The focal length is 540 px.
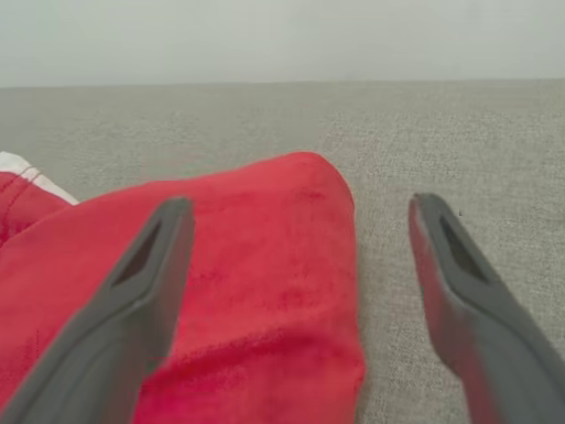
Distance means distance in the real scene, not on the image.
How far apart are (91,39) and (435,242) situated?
2.104ft

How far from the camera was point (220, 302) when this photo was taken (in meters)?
0.173

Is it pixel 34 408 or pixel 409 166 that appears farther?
pixel 409 166

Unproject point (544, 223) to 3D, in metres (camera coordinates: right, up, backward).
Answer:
(0.106, -0.004, -0.211)

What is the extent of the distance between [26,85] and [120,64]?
0.160 metres

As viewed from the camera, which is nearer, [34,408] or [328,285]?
[34,408]

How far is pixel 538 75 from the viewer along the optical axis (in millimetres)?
494

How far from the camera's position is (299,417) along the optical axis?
0.493ft

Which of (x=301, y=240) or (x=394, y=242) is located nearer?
(x=301, y=240)

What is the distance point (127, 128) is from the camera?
37.4 cm

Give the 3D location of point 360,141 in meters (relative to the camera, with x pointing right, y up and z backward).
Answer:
(0.043, 0.039, -0.295)

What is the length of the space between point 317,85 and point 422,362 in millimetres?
242

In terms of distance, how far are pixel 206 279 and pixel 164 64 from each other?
50.5 cm

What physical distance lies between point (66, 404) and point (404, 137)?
0.806ft

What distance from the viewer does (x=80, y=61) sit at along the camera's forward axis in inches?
26.47

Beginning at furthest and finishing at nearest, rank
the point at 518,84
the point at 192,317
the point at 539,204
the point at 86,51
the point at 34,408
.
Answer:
1. the point at 86,51
2. the point at 518,84
3. the point at 539,204
4. the point at 192,317
5. the point at 34,408

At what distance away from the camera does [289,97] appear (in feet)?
1.196

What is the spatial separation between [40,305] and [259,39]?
1.455 ft

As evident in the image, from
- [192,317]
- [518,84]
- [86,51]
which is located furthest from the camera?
[86,51]

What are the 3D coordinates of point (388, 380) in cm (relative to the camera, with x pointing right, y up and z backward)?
(3.5, -5.5, -17.6)

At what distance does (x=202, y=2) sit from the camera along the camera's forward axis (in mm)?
571

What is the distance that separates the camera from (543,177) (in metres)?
0.233

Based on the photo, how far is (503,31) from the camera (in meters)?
0.482
